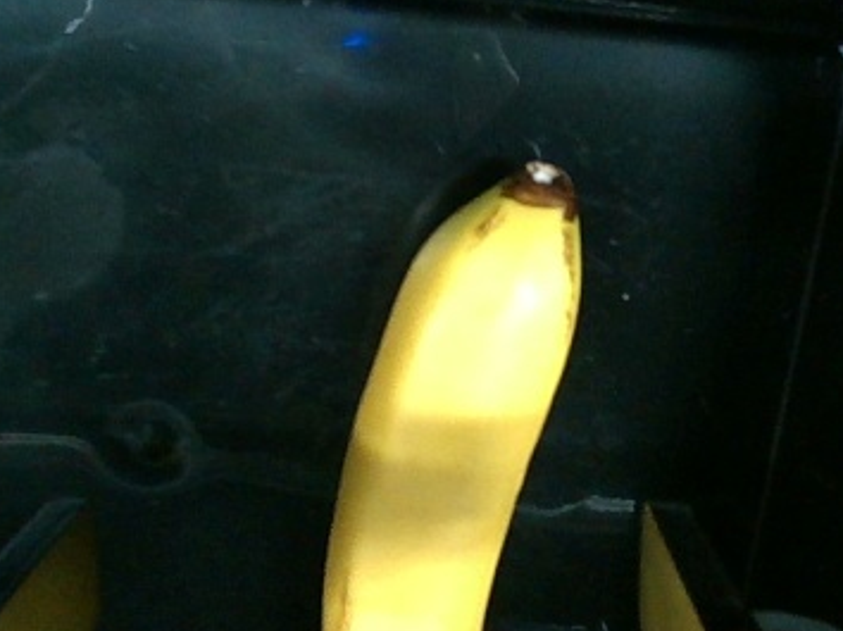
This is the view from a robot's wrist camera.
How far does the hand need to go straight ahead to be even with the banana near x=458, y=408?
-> 0.010 m
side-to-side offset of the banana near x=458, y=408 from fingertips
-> right by 0.016 m
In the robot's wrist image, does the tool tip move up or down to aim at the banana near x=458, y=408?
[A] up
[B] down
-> A
